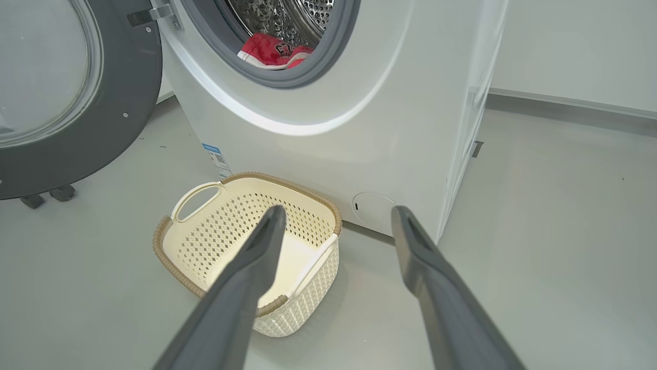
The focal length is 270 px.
Query: the depth at point [135, 284]? Use meters.
Result: 0.558 meters
Query: What distance is point [84, 78] from the camera at? Use meters.
Result: 0.418 meters
Query: Which sits closer to the camera, point [168, 263] or point [620, 217], in this frame?
Result: point [168, 263]
Query: How far off is point [569, 196] from whoever took this picture? Use meters.
Result: 0.614 meters
